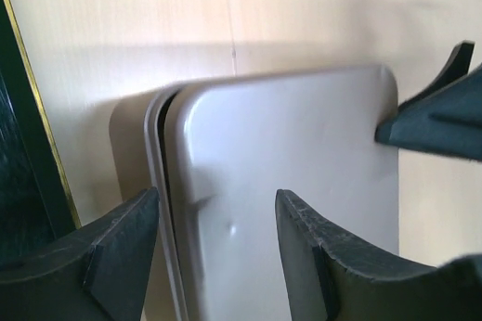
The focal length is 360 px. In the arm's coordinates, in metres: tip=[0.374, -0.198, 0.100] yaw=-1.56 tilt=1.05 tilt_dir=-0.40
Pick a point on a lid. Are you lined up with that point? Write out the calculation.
Lid: at (256, 151)
Spot straight below the gripper: (203, 194)
Error right in the image ≈ 0.030 m
Error up in the image ≈ 0.019 m
Image right, in the arm's axes = (cos(yaw), sin(yaw)) = (cos(-1.56), sin(-1.56)) = (0.011, -1.000)
Image up, in the arm's axes = (-sin(yaw), cos(yaw)) = (1.000, 0.011)
Move = error right * image right + error up * image up = 0.030 * (0.011, -1.000) + 0.019 * (1.000, 0.011) = (0.019, -0.030) m
New position = tip + move = (0.374, -0.198) + (0.019, -0.030) = (0.393, -0.228) m
Length of the move = sqrt(0.019^2 + (-0.030)^2) = 0.036 m
Lined up (within 0.02 m)? 0.036 >= 0.02, so no
